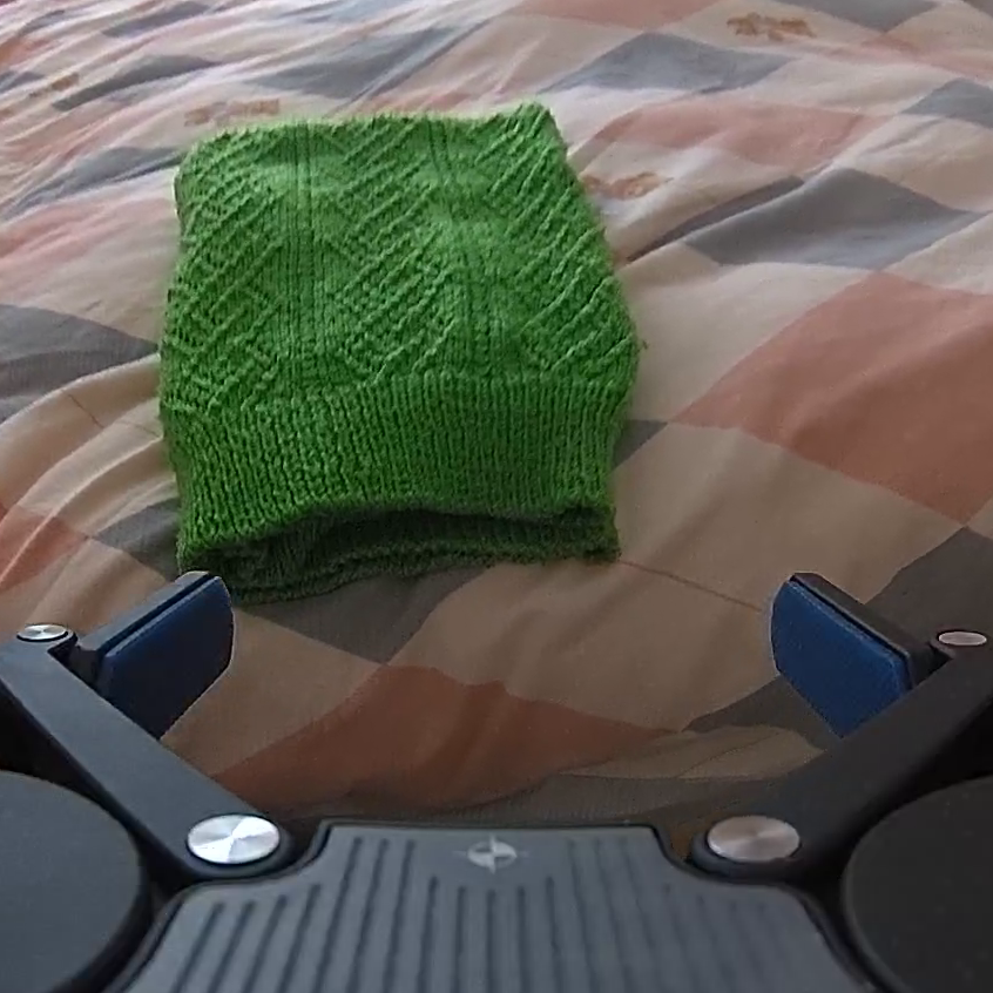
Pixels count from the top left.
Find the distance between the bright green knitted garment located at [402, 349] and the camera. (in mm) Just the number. 315
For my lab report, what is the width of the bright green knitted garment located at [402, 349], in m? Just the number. 0.182
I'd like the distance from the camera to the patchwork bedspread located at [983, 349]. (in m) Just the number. 0.344
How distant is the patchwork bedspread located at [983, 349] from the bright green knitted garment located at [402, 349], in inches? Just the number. 9.9
